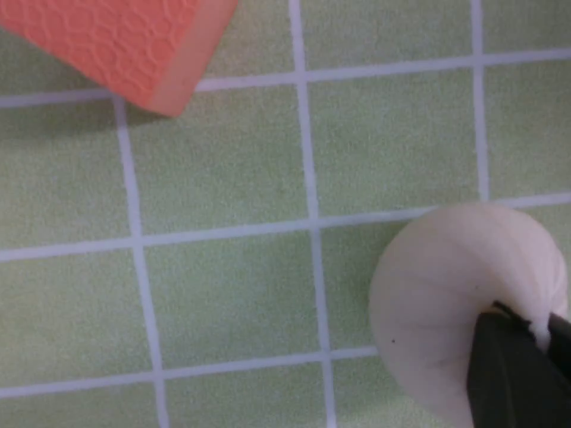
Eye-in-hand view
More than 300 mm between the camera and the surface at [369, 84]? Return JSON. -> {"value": false}
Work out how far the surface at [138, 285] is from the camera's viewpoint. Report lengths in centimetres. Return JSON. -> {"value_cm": 15.2}
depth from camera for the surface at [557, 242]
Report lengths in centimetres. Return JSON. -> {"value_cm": 15.3}
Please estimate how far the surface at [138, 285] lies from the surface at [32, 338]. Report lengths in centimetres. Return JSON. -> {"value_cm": 3.3}
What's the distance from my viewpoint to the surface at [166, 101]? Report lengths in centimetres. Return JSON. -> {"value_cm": 12.4}
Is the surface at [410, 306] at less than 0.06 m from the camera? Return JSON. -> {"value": false}
